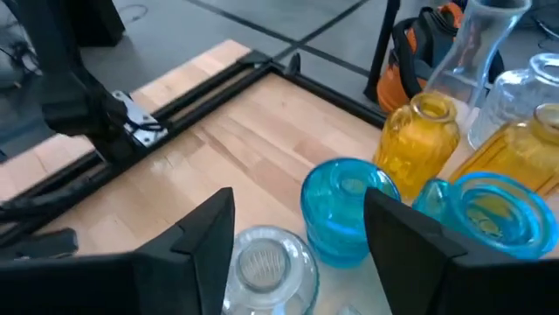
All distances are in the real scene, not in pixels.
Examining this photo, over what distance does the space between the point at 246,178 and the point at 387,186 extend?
1.034ft

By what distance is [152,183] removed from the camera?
0.48 metres

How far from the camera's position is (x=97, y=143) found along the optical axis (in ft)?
1.52

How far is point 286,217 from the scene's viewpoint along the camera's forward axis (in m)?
0.43

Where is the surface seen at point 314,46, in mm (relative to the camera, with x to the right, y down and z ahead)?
(290, -895, 2313)

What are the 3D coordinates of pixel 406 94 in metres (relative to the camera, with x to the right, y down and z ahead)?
(0.558, -0.267, 1.229)

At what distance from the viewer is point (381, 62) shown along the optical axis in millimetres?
1676

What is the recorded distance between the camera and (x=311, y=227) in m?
0.20

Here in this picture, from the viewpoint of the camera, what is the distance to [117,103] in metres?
0.44

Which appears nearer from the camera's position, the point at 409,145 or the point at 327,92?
the point at 409,145

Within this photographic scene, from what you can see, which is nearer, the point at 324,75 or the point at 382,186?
the point at 382,186

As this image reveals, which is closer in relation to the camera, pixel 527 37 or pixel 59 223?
pixel 59 223

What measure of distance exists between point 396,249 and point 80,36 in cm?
306.3

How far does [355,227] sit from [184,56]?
2.47 metres

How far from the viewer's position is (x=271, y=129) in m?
0.55

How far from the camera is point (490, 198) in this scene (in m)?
0.14

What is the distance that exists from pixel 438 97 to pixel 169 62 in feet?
7.92

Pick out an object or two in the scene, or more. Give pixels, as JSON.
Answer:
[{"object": "clear vase", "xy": [265, 262]}]
